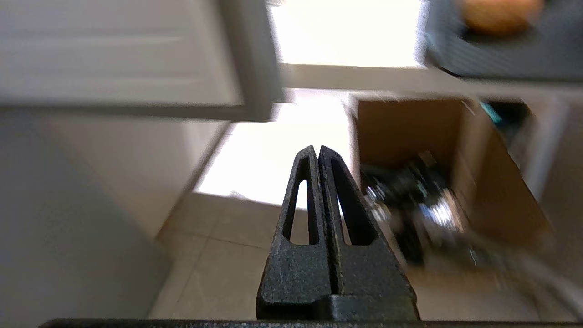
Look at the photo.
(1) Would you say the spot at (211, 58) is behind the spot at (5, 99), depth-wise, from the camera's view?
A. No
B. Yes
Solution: A.
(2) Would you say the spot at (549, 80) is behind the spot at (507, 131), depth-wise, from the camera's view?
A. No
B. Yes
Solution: A.
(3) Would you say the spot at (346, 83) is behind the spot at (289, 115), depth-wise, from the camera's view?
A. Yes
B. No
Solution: B.
